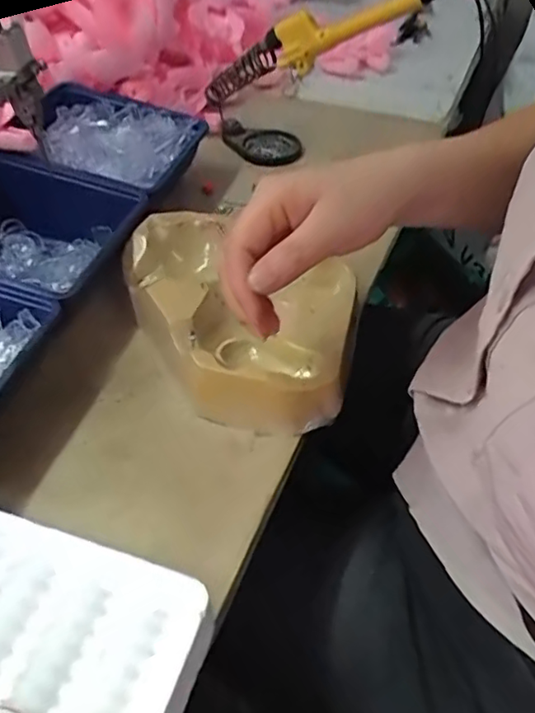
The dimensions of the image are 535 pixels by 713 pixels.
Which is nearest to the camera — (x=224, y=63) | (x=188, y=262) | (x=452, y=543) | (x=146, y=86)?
(x=452, y=543)

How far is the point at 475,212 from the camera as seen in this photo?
1.357ft

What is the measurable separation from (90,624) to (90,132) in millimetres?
450

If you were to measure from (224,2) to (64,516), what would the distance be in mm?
696

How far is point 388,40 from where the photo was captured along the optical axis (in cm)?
83.0

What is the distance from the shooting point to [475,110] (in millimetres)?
861

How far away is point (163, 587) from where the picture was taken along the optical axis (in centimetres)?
30.5

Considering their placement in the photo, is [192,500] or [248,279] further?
[192,500]

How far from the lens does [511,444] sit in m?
0.26

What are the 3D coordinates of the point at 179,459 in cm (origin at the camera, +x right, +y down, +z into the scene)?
(-5.8, 6.7, 40.2)

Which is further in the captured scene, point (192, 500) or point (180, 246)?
point (180, 246)

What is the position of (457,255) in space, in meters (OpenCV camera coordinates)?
(0.330, -0.175, 1.052)

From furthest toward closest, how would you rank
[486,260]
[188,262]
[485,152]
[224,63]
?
1. [486,260]
2. [224,63]
3. [188,262]
4. [485,152]

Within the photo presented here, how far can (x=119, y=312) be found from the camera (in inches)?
18.76

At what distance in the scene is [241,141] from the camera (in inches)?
26.74

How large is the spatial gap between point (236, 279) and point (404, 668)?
273 mm

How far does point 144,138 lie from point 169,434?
0.31 metres

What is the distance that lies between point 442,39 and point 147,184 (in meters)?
0.61

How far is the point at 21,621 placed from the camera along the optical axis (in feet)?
1.05

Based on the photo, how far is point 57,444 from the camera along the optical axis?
0.43 metres

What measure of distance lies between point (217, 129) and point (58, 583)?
52.1 cm

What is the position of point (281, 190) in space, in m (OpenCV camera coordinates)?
(0.007, -0.086, 0.316)

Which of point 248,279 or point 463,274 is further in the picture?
point 463,274
